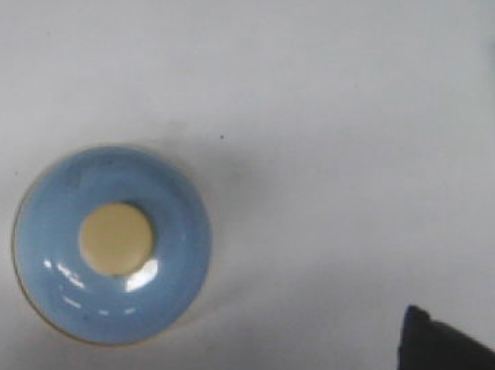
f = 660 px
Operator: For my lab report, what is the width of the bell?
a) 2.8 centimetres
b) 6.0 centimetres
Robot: b) 6.0 centimetres
